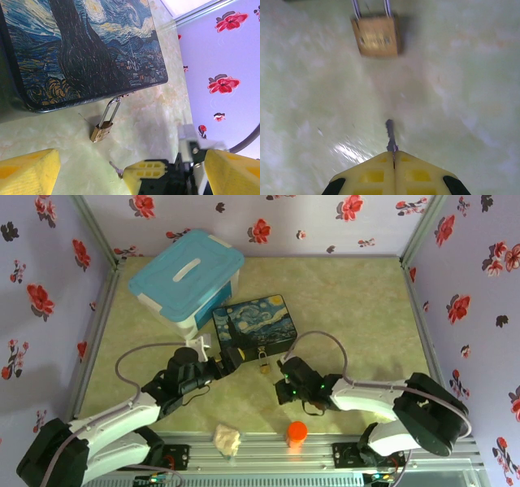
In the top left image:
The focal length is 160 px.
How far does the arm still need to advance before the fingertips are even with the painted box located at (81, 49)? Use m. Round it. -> Close to 0.07 metres.
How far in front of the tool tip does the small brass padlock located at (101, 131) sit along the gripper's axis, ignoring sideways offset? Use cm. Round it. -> 10 centimetres or so.
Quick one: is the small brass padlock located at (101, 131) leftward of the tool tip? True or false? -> True
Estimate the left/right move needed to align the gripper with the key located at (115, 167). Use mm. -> Close to 27 millimetres left.
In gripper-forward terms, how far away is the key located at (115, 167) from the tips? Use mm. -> Still 99 millimetres.
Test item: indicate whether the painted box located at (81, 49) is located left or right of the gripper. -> Left, that's it.
